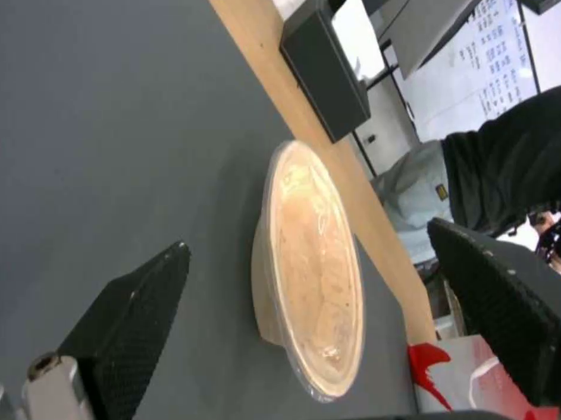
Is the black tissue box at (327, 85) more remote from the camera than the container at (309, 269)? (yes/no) Yes.
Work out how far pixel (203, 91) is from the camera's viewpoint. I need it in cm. Around 33.5 centimeters.
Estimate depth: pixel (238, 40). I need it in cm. Around 46.0 centimeters.
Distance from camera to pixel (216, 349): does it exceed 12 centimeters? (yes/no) Yes.
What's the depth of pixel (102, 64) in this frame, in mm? Around 235 millimeters.
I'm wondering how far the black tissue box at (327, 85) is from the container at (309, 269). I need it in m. Around 0.365 meters.
